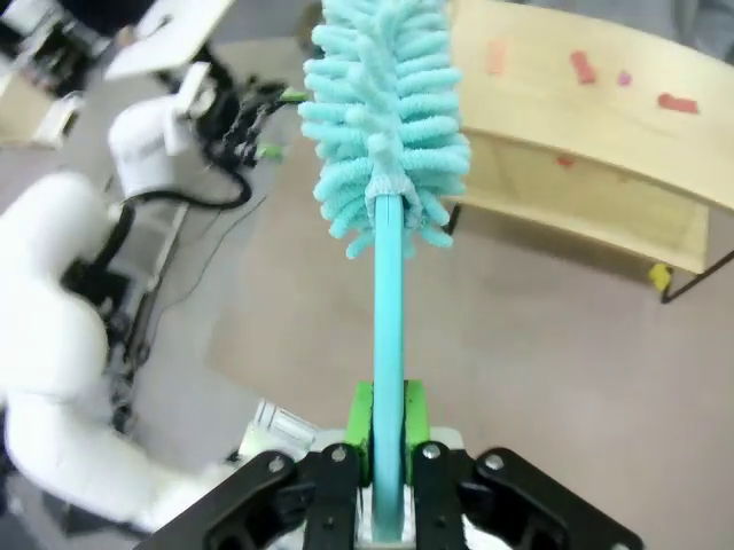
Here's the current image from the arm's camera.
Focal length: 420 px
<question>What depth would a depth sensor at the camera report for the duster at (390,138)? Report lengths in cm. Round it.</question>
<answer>13 cm.</answer>
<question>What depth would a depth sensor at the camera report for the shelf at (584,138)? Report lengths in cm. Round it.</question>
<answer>33 cm.</answer>
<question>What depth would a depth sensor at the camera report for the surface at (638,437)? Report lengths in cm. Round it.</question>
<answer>52 cm.</answer>
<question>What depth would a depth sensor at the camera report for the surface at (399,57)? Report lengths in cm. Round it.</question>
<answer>14 cm.</answer>
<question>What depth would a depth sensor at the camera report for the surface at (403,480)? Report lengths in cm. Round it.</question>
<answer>12 cm.</answer>
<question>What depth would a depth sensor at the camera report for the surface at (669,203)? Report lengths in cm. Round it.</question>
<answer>44 cm.</answer>
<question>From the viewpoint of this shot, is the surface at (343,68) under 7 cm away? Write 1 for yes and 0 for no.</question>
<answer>0</answer>
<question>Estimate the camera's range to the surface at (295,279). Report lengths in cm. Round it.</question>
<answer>79 cm or so.</answer>
